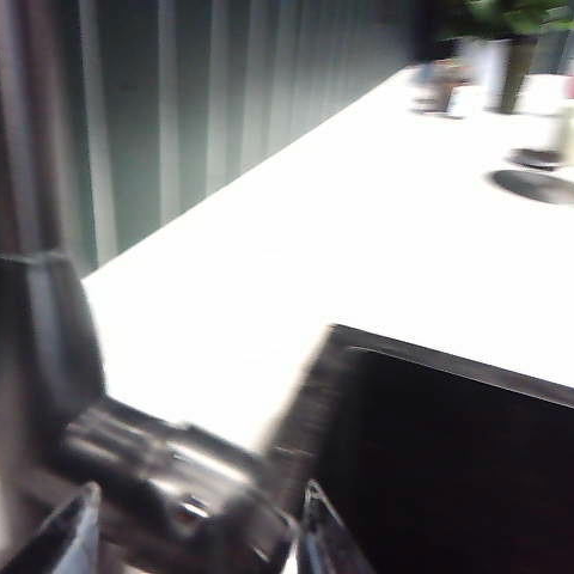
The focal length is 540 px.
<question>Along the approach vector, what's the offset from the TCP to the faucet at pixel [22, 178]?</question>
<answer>about 65 millimetres</answer>
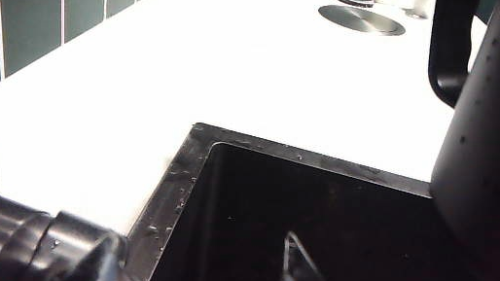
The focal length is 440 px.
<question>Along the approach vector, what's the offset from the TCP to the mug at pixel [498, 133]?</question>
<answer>about 22 millimetres</answer>
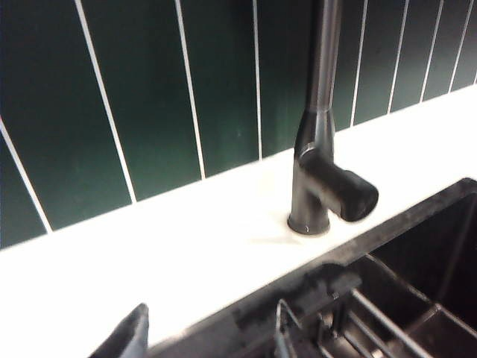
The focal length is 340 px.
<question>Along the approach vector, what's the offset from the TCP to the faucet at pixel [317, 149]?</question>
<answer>about 233 millimetres</answer>
